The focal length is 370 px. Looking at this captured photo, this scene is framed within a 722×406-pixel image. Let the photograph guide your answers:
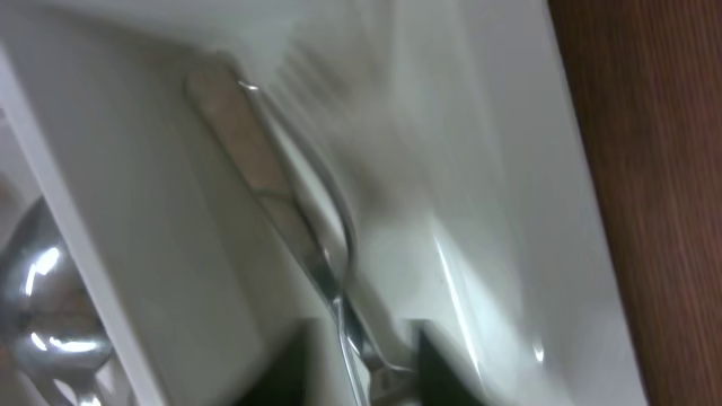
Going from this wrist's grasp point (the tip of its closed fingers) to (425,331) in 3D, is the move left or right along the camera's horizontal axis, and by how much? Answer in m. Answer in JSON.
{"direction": "right", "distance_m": 0.026}

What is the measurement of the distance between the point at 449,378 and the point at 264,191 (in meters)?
0.088

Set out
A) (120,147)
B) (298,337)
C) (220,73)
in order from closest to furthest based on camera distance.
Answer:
(298,337) < (120,147) < (220,73)

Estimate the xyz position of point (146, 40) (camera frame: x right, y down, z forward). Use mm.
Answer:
(-66, -50, 113)

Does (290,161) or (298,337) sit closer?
(298,337)

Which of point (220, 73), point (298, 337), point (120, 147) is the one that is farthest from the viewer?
point (220, 73)

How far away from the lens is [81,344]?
0.412 feet

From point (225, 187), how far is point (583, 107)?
13.6 cm

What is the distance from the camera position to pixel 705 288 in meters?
0.148

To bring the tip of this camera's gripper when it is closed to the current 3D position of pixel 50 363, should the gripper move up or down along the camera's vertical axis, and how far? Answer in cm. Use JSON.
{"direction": "down", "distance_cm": 2.2}

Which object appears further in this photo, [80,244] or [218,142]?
[218,142]

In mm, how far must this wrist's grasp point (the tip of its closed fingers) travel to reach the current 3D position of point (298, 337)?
20

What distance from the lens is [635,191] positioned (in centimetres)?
14.2

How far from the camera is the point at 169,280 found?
10.4cm

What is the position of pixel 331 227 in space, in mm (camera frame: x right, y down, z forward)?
(-10, 9, 131)

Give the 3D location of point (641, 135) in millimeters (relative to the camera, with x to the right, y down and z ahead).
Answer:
(110, -25, 140)

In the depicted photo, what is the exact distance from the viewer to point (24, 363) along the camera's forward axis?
0.128 m

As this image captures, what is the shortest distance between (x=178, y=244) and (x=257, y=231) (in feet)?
0.088

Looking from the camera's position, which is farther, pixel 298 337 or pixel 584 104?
pixel 584 104

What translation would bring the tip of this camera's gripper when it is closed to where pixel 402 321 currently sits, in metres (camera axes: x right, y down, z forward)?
(0.017, 0.010, 0.042)

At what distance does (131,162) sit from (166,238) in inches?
0.93

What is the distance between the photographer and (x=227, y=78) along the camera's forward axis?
0.124m

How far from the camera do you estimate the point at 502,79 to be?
3.58 inches

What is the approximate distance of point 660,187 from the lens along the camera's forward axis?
0.143m

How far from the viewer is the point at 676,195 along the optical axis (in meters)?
0.143

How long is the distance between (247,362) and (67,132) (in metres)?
0.087

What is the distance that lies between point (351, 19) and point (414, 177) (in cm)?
5.8
